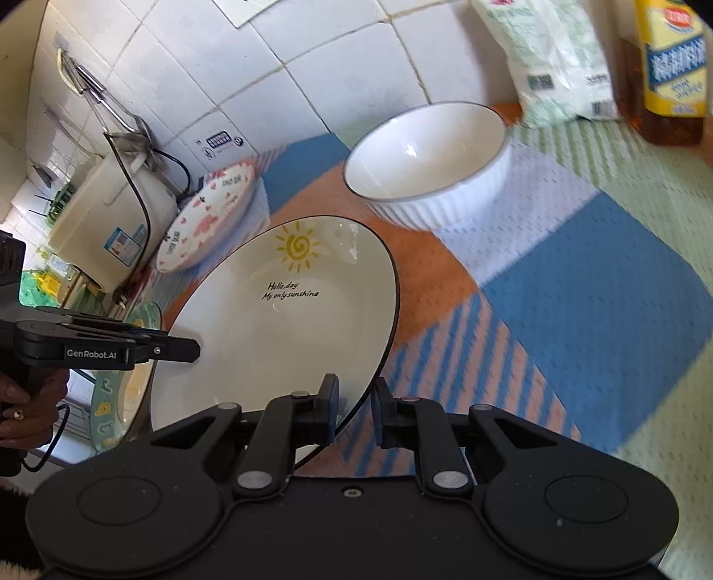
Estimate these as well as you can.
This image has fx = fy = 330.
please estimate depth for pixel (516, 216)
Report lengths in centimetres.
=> Its depth is about 20.5 centimetres.
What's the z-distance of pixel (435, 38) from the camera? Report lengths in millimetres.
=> 241 millimetres, roughly.
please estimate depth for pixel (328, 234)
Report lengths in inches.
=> Maybe 8.5 inches.
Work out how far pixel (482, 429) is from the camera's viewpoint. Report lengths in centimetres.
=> Estimated at 7.8 centimetres.
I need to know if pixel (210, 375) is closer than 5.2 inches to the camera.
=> no
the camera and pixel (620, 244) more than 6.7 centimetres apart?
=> yes
